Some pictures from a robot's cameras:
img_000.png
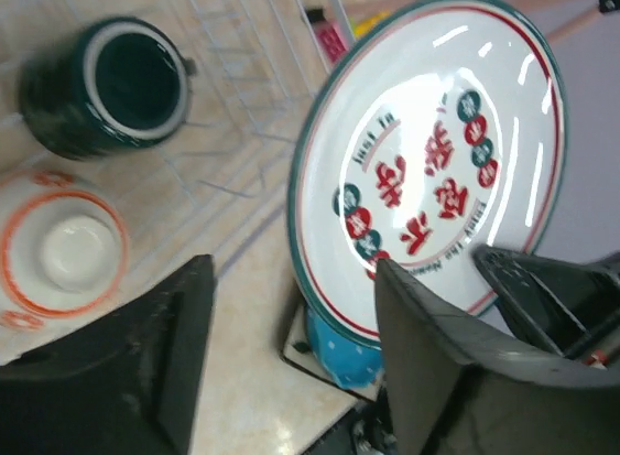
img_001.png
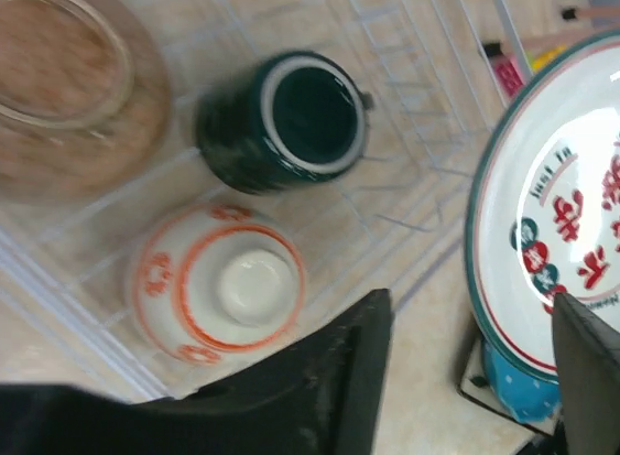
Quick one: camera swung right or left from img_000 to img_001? left
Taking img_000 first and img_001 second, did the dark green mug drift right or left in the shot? right
